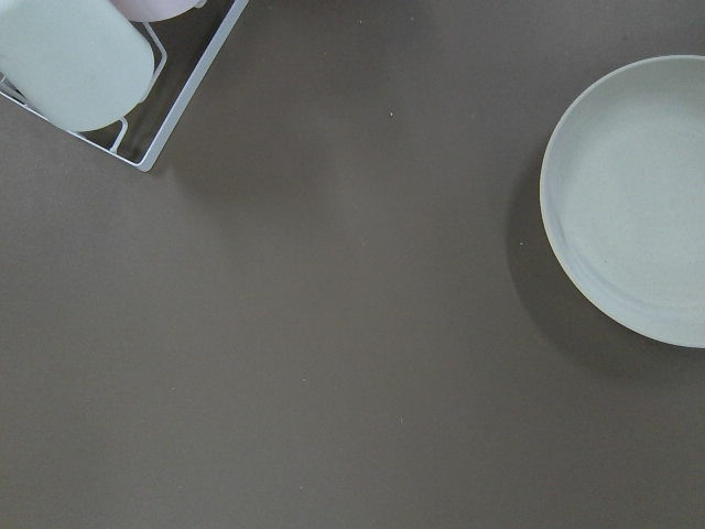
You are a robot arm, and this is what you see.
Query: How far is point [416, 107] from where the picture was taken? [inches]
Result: The range from the camera to point [416, 107] is 15.1 inches.
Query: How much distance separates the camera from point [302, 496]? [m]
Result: The z-distance from the camera to point [302, 496] is 0.353 meters.
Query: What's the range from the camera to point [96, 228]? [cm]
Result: The estimated depth of point [96, 228] from the camera is 38.3 centimeters.
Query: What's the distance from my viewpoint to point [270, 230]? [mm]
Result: Point [270, 230] is at a depth of 377 millimeters.
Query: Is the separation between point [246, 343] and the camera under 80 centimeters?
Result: Yes.
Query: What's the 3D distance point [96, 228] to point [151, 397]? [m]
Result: Taking depth into account, point [96, 228] and point [151, 397] are 0.132 meters apart.
